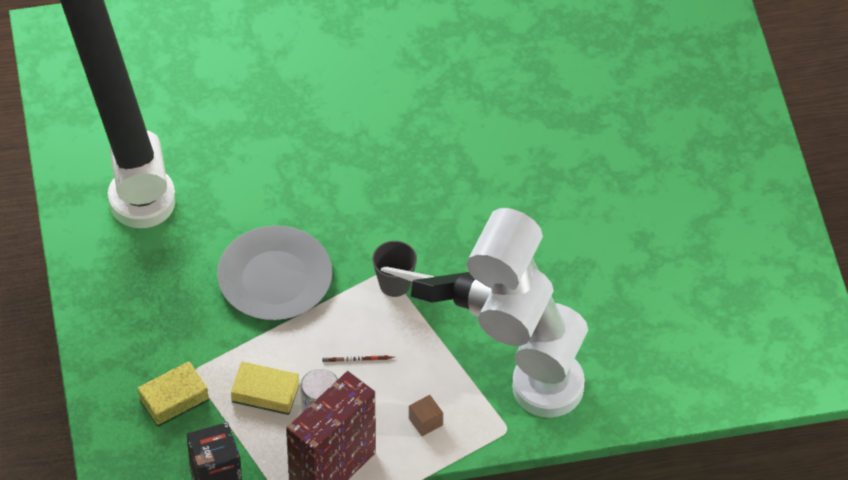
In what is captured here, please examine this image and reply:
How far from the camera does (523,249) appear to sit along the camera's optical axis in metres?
4.981

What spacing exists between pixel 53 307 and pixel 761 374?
1220 mm

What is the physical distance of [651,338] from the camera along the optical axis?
5345mm

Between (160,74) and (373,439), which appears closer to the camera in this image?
(373,439)

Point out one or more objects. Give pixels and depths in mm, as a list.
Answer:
- sponge [173, 394]: 5226 mm
- plate [274, 272]: 5415 mm

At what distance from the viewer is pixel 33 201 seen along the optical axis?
632.8 centimetres

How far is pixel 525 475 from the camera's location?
5.962m

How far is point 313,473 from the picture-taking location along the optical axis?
198.75 inches

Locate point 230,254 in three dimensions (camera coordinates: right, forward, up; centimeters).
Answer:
(-33.6, 542.1, -2.5)

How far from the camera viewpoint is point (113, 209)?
546.4cm

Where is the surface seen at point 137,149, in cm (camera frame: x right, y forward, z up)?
(-48.9, 532.6, 15.5)

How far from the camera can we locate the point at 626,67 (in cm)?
568.9

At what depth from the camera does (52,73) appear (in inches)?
223.27

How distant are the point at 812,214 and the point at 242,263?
1.008 meters

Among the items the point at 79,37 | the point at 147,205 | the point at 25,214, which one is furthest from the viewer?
the point at 25,214

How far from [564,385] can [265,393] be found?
1.647 feet

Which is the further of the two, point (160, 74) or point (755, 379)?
point (160, 74)

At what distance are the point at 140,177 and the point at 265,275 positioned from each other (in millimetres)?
276
